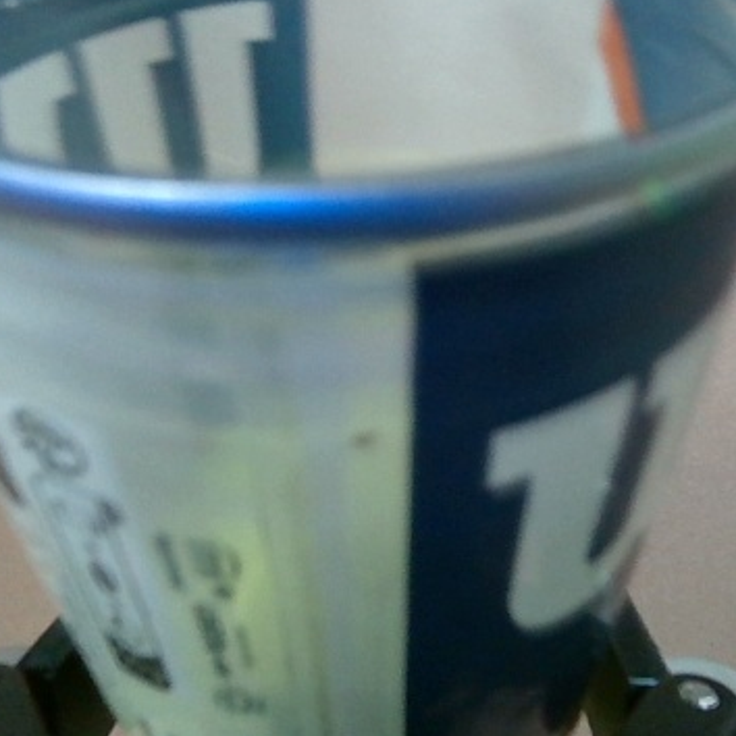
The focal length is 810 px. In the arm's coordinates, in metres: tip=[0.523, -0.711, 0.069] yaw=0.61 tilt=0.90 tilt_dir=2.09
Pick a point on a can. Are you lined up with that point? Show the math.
Can: pixel (362, 327)
Where the gripper would land, going straight down: (361, 618)
Gap right in the picture: about -0.004 m
Gap up in the picture: about -0.015 m, ignoring height (the point only appears above the landing spot because of the viewpoint)
Picture right, in the arm's axes = (cos(yaw), sin(yaw)) = (cos(0.61), sin(0.61)) = (0.820, 0.573)
Picture up, in the arm's axes = (-sin(yaw), cos(yaw)) = (-0.573, 0.820)
Move = gap right * picture right + gap up * picture up = -0.004 * (0.820, 0.573) + (-0.015) * (-0.573, 0.820) = (0.005, -0.015) m
New position = tip + move = (0.523, -0.711) + (0.005, -0.015) = (0.528, -0.726) m
Length of the move = sqrt(0.005^2 + (-0.015)^2) = 0.016 m
Lined up (within 0.02 m)? 0.016 < 0.02, so yes
